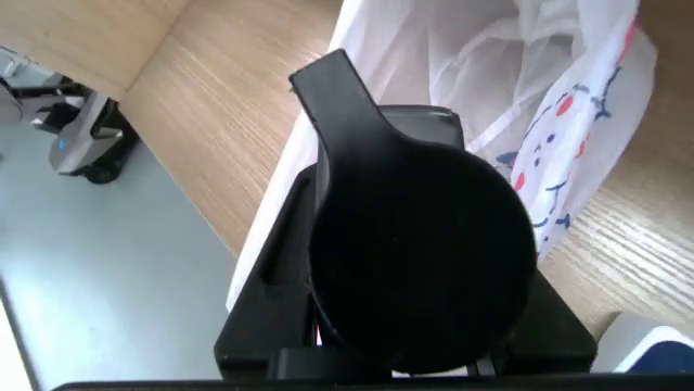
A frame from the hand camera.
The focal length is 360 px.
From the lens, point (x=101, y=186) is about 1.70m away.
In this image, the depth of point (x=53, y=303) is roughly 1.61m.
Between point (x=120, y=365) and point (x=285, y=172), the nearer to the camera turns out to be point (x=285, y=172).
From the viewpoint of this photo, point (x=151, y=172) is 1.57m away.
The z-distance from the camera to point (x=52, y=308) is 1.60m.
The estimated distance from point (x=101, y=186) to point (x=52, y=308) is 0.59m.
